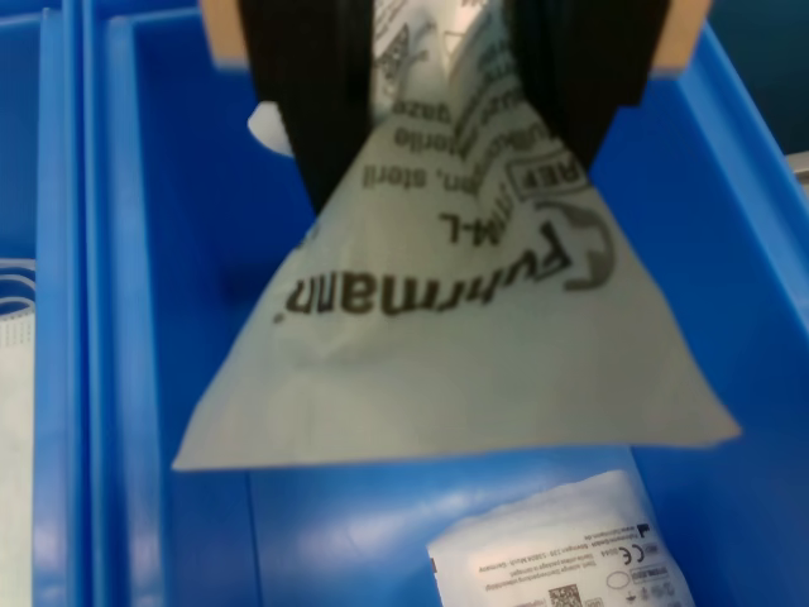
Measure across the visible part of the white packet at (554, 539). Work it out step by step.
Real span ≈ 6.3 cm
Opposite edges: (437, 539), (661, 539)
Span in the image = 661 - 437 = 224 px
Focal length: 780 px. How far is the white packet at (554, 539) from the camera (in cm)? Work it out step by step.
Distance from the camera = focal length × real span / span in the image = 780 × 6.3 / 224 = 21.9 cm
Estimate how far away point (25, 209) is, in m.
0.263
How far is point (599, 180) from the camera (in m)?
0.245
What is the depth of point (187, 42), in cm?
21.1
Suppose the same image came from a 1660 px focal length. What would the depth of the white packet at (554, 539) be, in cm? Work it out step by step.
Distance from the camera = focal length × real span / span in the image = 1660 × 6.3 / 224 = 46.7 cm
